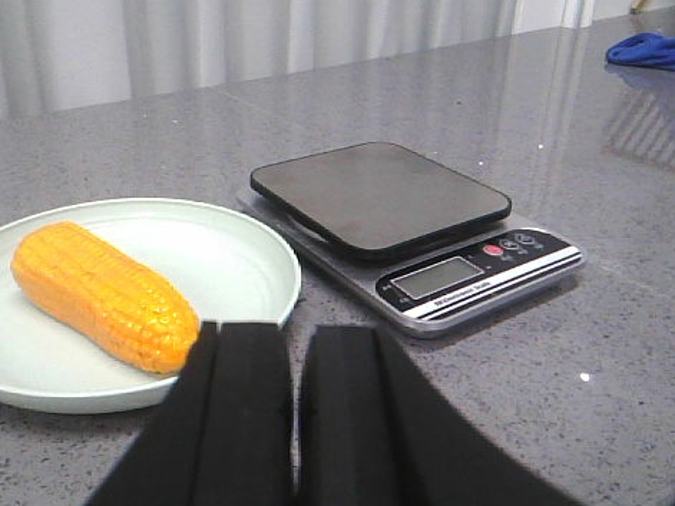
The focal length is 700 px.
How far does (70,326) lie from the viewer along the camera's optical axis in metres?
0.363

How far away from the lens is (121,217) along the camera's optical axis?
45.8 cm

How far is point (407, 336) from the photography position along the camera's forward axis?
382 mm

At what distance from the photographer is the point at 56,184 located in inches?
21.93

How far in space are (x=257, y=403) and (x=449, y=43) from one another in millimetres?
1019

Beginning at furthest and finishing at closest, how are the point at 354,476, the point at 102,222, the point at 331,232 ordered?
1. the point at 102,222
2. the point at 331,232
3. the point at 354,476

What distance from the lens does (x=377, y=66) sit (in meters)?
0.921

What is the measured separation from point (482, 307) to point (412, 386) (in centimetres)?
30.0

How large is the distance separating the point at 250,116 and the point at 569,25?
68.6 centimetres

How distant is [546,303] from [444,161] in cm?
22.8

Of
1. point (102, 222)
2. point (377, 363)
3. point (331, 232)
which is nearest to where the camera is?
point (377, 363)

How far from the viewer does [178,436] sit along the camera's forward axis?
0.272 feet

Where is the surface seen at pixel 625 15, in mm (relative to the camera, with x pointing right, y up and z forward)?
(513, 425, 1271)

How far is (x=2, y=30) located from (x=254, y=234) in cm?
42.3

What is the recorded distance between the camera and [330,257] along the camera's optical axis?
1.374ft

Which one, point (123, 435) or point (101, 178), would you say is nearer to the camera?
point (123, 435)

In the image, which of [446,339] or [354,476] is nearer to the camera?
[354,476]

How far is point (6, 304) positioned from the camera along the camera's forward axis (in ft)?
1.271

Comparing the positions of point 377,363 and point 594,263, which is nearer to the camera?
point 377,363

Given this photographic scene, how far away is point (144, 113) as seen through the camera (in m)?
0.726

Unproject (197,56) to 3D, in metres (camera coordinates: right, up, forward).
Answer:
(-0.163, 0.228, 0.799)

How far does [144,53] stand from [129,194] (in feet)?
0.972

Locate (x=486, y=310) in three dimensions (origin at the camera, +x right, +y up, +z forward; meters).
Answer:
(0.081, -0.031, 0.390)
